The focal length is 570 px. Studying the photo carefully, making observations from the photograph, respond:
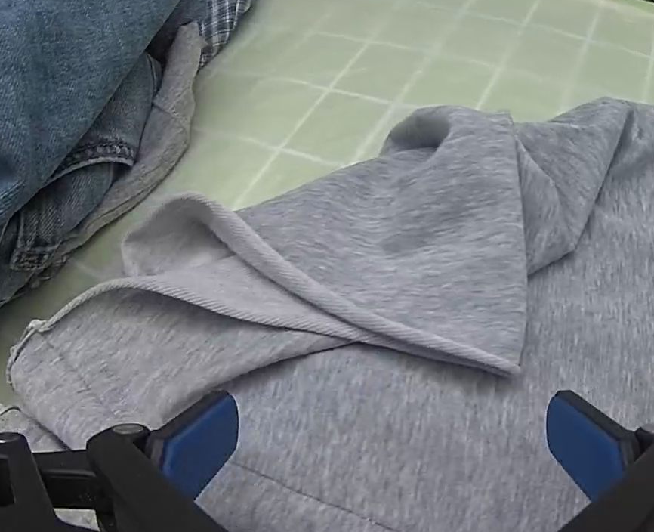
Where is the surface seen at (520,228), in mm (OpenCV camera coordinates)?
(69, -14, 194)

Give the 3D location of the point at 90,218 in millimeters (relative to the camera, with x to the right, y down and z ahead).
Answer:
(-111, -22, 246)

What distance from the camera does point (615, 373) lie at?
173mm

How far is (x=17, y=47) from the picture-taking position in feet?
0.59

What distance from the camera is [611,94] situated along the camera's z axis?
0.810ft

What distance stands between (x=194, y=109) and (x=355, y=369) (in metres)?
0.17

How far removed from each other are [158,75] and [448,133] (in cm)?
15.6

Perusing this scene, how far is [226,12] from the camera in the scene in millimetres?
325

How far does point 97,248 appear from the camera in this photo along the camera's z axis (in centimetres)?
25.1

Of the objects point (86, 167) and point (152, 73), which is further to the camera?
point (152, 73)

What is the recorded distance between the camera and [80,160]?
22.7cm

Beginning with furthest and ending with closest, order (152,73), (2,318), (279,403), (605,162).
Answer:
(152,73) → (2,318) → (605,162) → (279,403)

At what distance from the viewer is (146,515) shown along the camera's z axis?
72 millimetres

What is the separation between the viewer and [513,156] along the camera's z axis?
20.6cm

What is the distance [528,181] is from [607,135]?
0.171ft

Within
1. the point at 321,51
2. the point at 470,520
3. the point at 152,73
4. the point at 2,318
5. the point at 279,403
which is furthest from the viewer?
the point at 321,51

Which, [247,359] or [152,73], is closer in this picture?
[247,359]

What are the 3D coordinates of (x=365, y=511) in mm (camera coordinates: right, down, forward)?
(10, 76, 163)

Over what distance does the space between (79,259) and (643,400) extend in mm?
244

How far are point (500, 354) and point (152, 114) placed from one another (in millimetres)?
198

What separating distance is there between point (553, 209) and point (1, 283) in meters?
0.23

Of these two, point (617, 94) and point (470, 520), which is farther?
point (617, 94)

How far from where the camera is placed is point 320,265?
0.21 m
